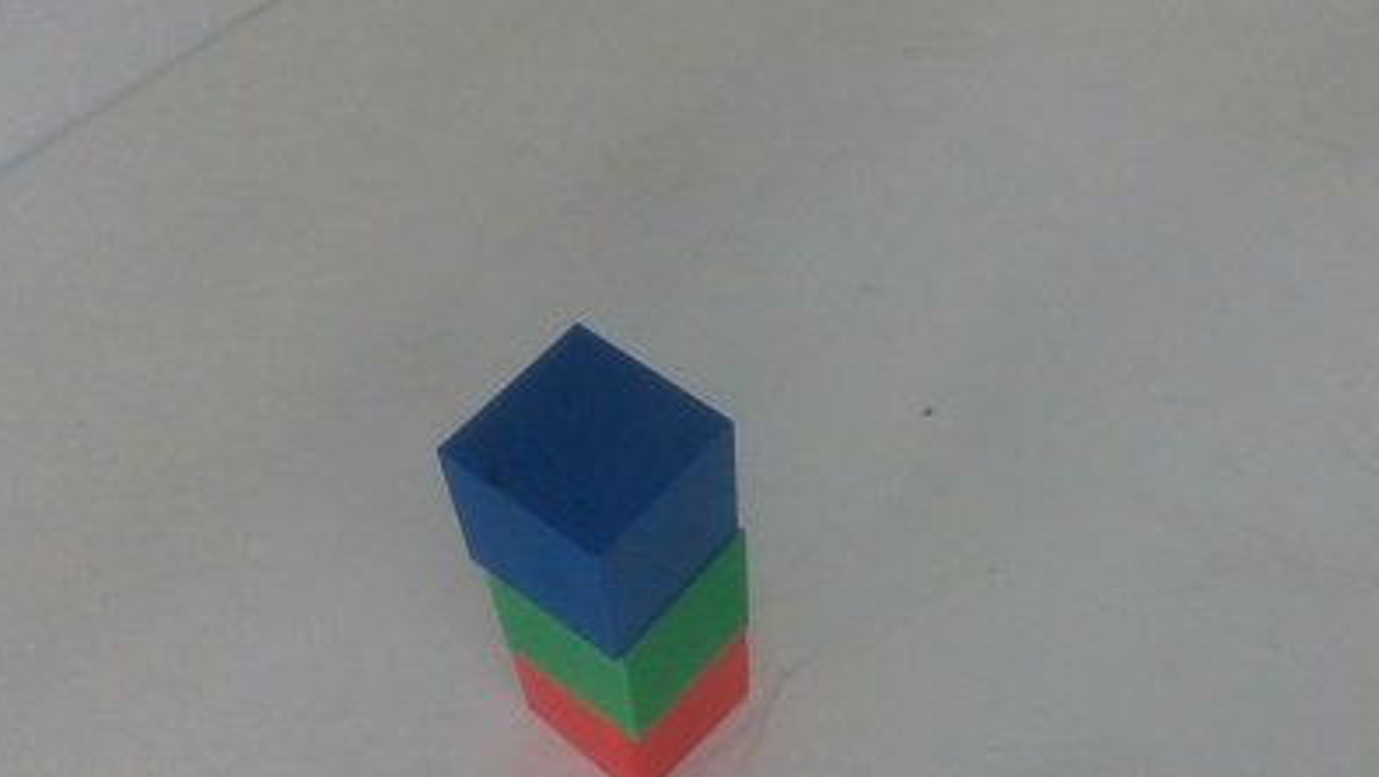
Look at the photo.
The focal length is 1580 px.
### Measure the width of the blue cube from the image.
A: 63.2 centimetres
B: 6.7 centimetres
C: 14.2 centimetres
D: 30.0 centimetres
B

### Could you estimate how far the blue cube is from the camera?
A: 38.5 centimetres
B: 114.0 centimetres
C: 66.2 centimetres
A

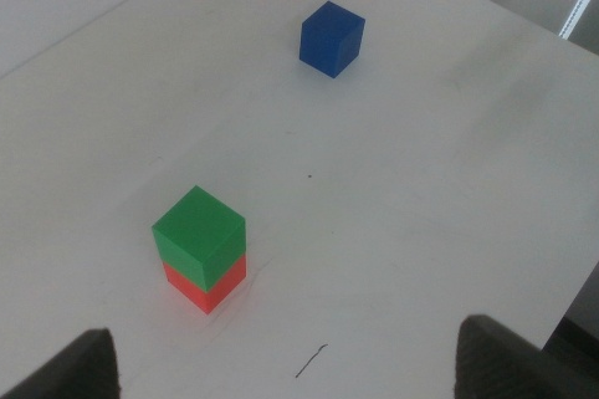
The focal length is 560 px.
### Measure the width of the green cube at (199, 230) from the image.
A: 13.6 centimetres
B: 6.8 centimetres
B

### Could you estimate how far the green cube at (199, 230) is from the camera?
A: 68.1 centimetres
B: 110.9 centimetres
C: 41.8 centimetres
C

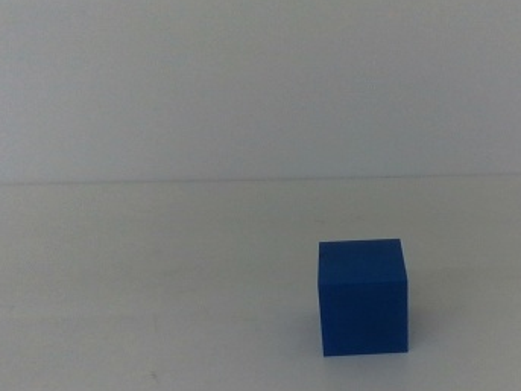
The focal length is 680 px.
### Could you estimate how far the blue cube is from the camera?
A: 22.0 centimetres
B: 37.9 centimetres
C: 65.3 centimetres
B

